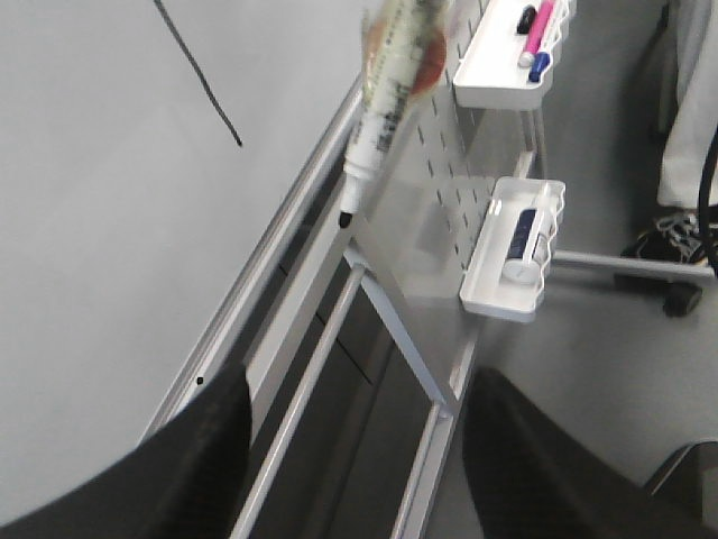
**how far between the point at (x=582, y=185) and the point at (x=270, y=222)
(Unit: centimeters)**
107.9 centimeters.

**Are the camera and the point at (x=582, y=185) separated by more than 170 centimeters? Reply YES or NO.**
NO.

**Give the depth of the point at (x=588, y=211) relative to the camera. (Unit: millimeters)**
1191 millimeters.

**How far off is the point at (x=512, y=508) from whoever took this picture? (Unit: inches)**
3.5 inches.

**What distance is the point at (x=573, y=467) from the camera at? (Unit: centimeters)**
7.8 centimeters.

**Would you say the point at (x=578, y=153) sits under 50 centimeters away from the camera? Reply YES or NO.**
NO.

